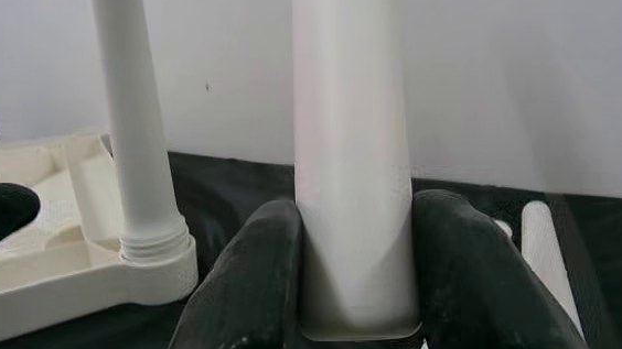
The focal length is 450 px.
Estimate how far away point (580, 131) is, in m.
0.45
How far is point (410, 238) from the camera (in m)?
0.09
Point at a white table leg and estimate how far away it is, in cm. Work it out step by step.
Position in the image: (351, 116)
Opposite edges: (294, 130), (406, 124)
Size in the image = sqrt((406 - 294)**2 + (130 - 124)**2) = 112 px
True size ~ 2.4 cm
Depth = focal length * true size / size in the image = 450 * 2.4 / 112 = 9.6 cm
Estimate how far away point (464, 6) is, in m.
0.46
